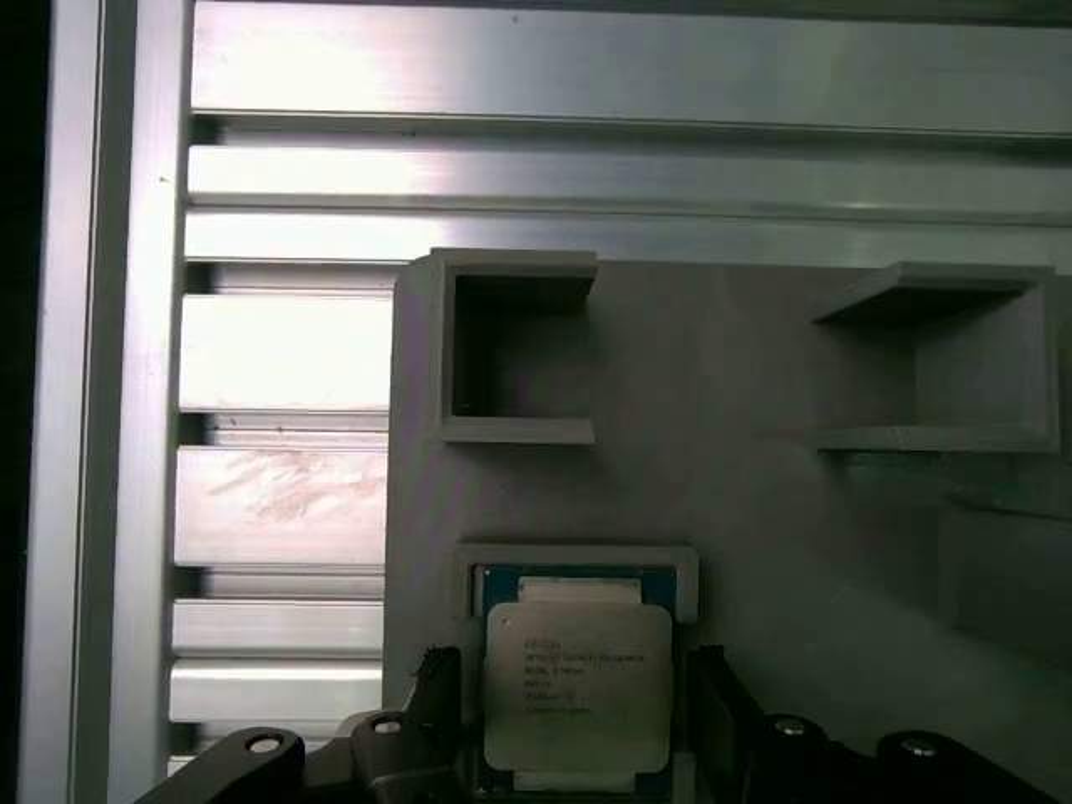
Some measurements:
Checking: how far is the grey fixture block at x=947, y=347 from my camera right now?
Around 15.7cm.
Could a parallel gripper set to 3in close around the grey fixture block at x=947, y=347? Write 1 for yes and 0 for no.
1
